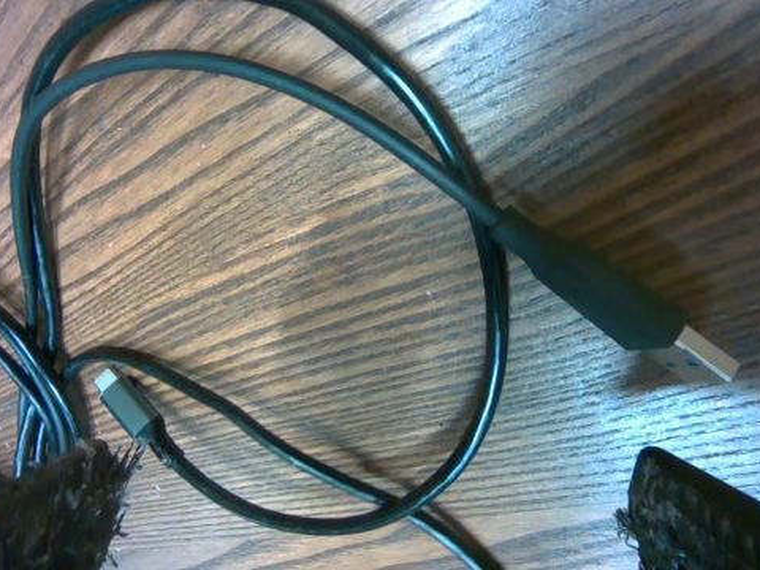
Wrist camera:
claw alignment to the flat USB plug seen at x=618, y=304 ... Right by 4 cm, up by 3 cm.
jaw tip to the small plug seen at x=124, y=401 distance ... 12 cm.
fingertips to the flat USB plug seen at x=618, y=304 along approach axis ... 1 cm.
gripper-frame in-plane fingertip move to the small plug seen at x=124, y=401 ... Left by 9 cm, down by 4 cm.
